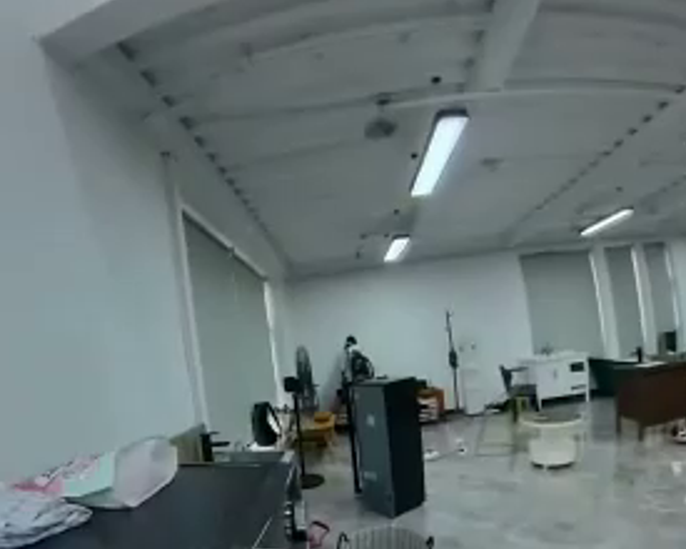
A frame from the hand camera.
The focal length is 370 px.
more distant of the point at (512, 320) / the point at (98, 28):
the point at (512, 320)
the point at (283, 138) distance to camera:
2.77 m
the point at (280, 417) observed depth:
4.04 m
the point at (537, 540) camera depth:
2.02 m
